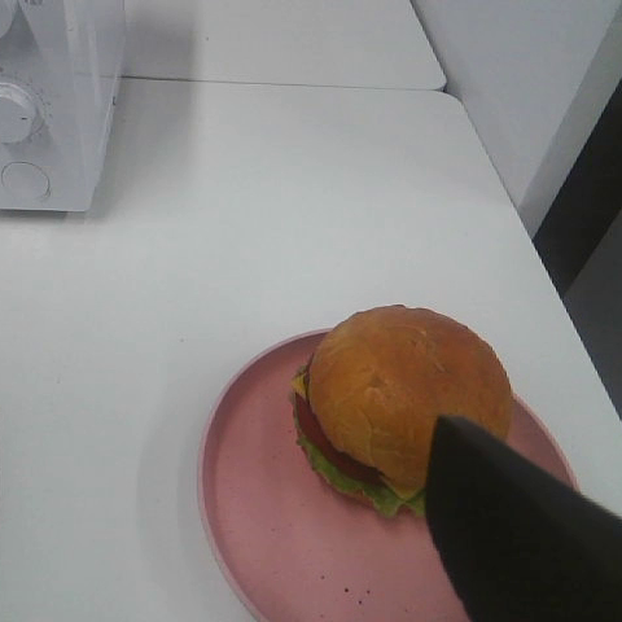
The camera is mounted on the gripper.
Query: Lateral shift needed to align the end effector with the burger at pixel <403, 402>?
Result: It's 85 mm right.
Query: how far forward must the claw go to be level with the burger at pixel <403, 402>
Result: About 150 mm, forward only.
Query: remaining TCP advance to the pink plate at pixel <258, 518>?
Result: That'd be 171 mm.
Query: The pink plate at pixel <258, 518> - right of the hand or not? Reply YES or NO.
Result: YES
